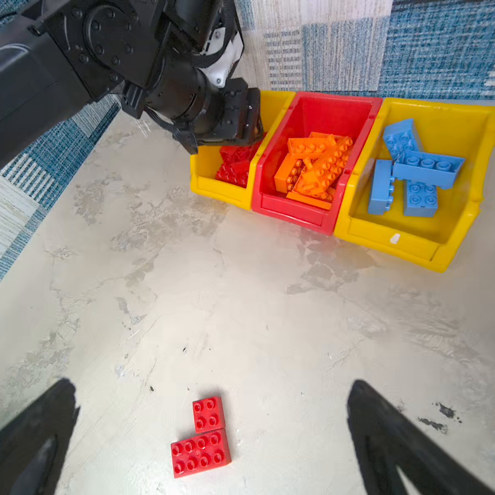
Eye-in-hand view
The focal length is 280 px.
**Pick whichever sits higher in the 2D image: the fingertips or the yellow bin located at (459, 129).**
The yellow bin located at (459, 129)

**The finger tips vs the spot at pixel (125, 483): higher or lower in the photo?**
Higher

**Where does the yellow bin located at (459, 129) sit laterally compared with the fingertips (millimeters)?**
305 millimeters to the right

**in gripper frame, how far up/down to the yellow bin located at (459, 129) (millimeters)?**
51 millimeters up

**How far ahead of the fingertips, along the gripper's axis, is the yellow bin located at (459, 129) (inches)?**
Roughly 11.6 inches

